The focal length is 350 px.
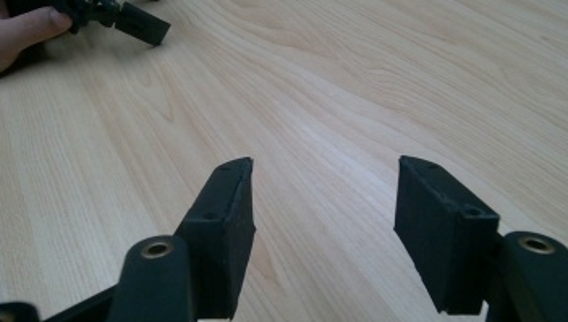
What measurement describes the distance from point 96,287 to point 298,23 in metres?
0.263

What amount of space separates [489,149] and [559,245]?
6.99 inches

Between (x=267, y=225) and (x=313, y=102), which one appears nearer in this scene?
(x=267, y=225)

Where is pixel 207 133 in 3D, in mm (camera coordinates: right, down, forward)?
(-53, -19, 248)

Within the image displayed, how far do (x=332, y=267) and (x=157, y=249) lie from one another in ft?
0.423

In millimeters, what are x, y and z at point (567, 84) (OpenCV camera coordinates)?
(210, -57, 251)

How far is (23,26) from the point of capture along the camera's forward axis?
277 millimetres

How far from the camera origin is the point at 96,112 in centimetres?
26.9

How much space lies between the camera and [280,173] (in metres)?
0.221

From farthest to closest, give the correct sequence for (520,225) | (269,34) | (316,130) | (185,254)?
(269,34)
(316,130)
(520,225)
(185,254)

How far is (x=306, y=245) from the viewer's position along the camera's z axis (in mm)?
191

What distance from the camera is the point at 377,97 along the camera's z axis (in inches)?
10.13

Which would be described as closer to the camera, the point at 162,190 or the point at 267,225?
the point at 267,225

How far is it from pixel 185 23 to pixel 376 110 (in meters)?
0.209

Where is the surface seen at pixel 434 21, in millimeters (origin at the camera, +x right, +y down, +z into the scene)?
(136, -126, 312)

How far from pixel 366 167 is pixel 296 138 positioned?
2.01 inches

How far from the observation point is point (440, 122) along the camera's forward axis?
0.238 m

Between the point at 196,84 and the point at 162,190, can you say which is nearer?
the point at 162,190

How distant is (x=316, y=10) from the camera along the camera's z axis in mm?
337

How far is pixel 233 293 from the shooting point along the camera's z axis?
0.256 feet

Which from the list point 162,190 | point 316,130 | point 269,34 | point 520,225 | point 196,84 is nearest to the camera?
point 520,225

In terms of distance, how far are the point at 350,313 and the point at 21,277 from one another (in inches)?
6.86

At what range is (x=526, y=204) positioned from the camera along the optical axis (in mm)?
195
